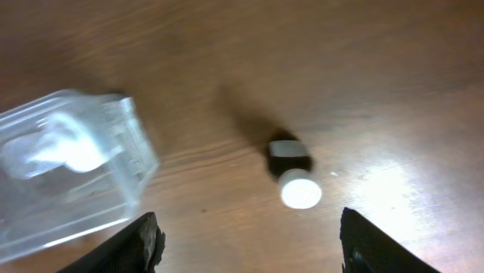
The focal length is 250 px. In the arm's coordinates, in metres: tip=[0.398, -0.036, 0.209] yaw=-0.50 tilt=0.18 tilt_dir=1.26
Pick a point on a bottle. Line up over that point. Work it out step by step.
Bottle: at (305, 197)
Going straight down, the gripper lands at: (246, 119)
Gap right in the image: about 0.051 m
Gap up in the image: about -0.046 m
Image right, in the arm's axes = (cos(yaw), sin(yaw)) = (cos(-0.50), sin(-0.50)) = (0.878, -0.479)
Image up, in the arm's axes = (-sin(yaw), cos(yaw)) = (0.479, 0.878)
Move = gap right * image right + gap up * image up = 0.051 * (0.878, -0.479) + (-0.046) * (0.479, 0.878) = (0.023, -0.065) m
New position = tip + move = (0.398, -0.036) + (0.023, -0.065) = (0.421, -0.101) m
Length of the move = sqrt(0.023^2 + (-0.065)^2) = 0.069 m
Lined up to begin with (within 0.02 m)? 0.069 >= 0.02, so no
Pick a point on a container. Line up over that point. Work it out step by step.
Container: at (79, 162)
Going straight down, the gripper lands at: (246, 119)
Gap right in the image: about -0.153 m
Gap up in the image: about -0.023 m
Image right, in the arm's axes = (cos(yaw), sin(yaw)) = (cos(-0.50), sin(-0.50)) = (0.878, -0.479)
Image up, in the arm's axes = (-sin(yaw), cos(yaw)) = (0.479, 0.878)
Move = gap right * image right + gap up * image up = -0.153 * (0.878, -0.479) + (-0.023) * (0.479, 0.878) = (-0.145, 0.053) m
New position = tip + move = (0.398, -0.036) + (-0.145, 0.053) = (0.253, 0.017) m
Length of the move = sqrt((-0.145)^2 + 0.053^2) = 0.154 m
Lined up to begin with (within 0.02 m)? 0.154 >= 0.02, so no
